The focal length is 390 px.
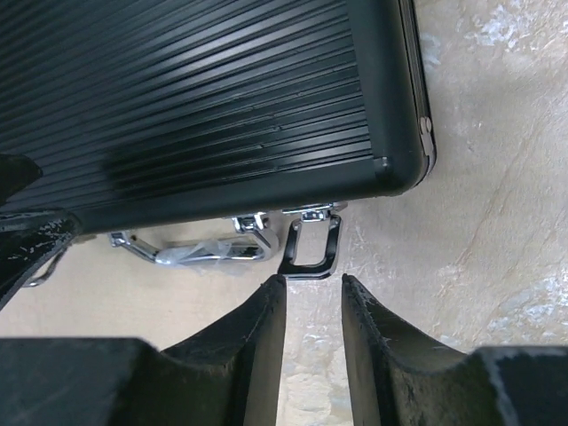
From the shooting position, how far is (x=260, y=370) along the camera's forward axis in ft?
0.261

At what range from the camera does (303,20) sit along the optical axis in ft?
0.445

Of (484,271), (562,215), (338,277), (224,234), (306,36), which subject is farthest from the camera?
(224,234)

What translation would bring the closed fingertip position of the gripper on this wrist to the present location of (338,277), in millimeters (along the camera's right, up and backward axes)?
(21, -9, -75)

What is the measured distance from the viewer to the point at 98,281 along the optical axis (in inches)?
13.17

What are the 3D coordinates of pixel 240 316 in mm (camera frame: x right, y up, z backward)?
(-11, -26, -99)

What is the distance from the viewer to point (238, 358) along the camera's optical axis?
0.067m

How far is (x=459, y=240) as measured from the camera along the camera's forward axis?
184 mm

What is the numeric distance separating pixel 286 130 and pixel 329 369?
0.530 ft

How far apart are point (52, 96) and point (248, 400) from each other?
0.206m

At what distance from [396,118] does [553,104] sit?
8.2 cm

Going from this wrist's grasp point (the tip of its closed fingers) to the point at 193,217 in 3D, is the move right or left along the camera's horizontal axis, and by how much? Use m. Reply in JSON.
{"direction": "left", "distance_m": 0.052}

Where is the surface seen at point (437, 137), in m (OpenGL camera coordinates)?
(0.074, 0.036, -0.179)

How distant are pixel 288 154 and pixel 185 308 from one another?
18.3 centimetres

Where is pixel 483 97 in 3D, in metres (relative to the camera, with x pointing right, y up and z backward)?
(0.090, 0.052, -0.166)

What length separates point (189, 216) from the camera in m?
0.182

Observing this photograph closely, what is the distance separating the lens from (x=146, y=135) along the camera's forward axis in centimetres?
18.3

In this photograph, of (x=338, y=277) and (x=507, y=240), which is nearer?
(x=507, y=240)

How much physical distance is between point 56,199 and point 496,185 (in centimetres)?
23.3

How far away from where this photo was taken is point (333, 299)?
8.93 inches

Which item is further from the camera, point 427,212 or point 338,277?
point 338,277

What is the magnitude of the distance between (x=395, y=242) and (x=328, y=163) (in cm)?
8.1

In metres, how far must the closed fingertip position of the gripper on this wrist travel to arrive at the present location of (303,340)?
0.110

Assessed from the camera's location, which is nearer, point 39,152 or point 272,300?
point 272,300

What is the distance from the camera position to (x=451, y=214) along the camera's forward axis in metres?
0.183

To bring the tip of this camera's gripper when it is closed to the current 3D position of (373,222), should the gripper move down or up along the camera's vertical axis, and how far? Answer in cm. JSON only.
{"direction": "up", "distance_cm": 2.3}

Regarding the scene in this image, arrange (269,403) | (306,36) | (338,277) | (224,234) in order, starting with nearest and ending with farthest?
(269,403)
(306,36)
(338,277)
(224,234)
